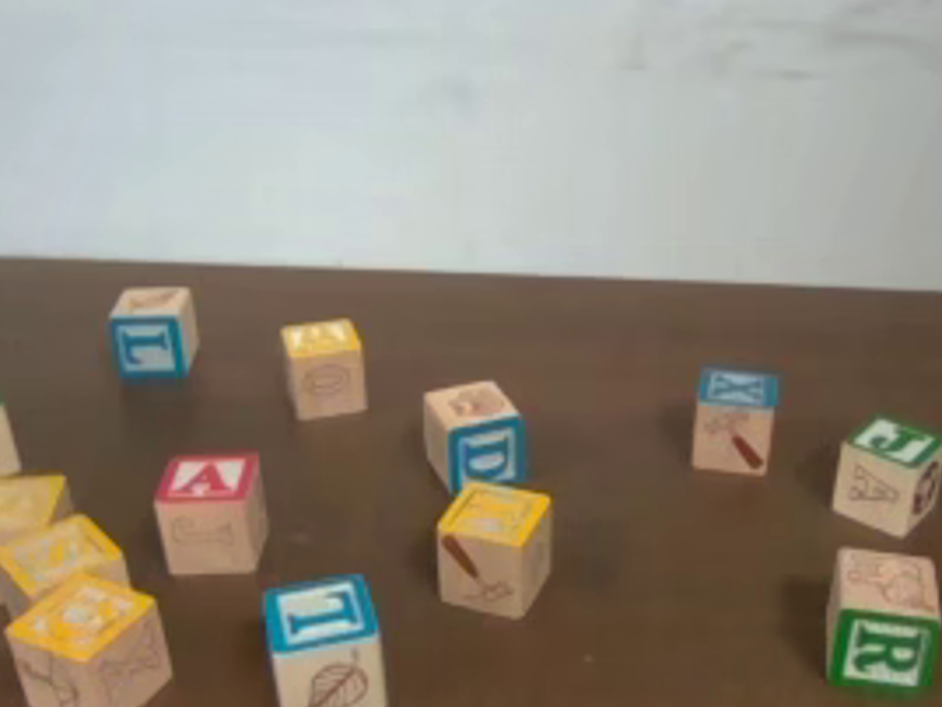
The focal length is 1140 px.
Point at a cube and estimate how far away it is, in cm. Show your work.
Position in the image: (85, 642)
Edges: (28, 703), (152, 606)
Apparent span = sqrt((152 - 28)^2 + (703 - 606)^2) = 157 px
True span ≈ 4.7 cm
Depth = focal length * true span / apparent span = 1140 * 4.7 / 157 = 34.1 cm
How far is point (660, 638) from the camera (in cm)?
37.0
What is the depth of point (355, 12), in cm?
56.1
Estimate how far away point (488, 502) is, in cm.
37.9
